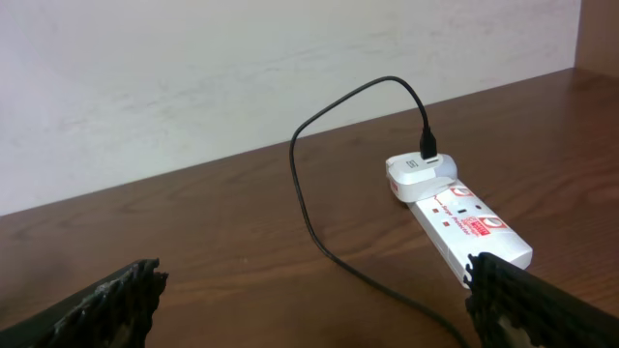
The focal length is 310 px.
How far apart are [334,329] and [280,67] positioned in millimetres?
442

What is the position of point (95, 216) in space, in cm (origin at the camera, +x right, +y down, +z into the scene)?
(-37.3, 7.7, 54.9)

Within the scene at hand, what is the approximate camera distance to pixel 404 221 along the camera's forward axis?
0.351m

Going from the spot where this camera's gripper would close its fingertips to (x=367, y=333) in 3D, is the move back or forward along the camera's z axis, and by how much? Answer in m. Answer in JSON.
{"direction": "forward", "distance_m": 0.159}

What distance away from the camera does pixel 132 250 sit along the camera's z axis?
432 mm

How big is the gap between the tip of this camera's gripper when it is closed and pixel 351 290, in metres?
0.215

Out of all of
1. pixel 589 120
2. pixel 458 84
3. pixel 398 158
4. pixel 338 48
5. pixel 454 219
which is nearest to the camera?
pixel 454 219

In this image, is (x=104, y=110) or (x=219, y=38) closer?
(x=219, y=38)

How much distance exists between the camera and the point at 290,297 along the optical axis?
30.2 cm

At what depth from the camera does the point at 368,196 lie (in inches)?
16.08

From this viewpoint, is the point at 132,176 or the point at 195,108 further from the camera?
the point at 132,176

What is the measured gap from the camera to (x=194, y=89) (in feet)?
1.841

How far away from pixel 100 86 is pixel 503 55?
2.435ft

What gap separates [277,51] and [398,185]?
0.342 metres

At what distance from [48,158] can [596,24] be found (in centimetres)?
103.9

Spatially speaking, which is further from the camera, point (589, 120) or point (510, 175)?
point (589, 120)

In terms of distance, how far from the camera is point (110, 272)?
15.91 inches

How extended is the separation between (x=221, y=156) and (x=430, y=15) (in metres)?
0.466

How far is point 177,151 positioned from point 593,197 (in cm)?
62.5

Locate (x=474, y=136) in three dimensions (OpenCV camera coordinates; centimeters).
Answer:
(25.5, -5.4, 47.4)

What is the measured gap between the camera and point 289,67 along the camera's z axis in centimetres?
56.2

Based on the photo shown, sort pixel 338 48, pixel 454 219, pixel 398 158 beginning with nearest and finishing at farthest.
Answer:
pixel 454 219 < pixel 398 158 < pixel 338 48

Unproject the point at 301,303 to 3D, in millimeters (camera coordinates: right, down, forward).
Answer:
(-5, 123, 294)

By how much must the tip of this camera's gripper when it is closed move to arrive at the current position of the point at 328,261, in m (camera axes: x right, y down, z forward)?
(0.023, 0.059, 0.235)

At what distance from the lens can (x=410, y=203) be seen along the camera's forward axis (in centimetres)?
35.0

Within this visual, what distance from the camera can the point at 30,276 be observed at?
1.440ft

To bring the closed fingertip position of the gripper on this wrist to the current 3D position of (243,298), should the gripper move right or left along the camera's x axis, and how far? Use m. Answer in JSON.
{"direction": "left", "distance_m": 0.064}
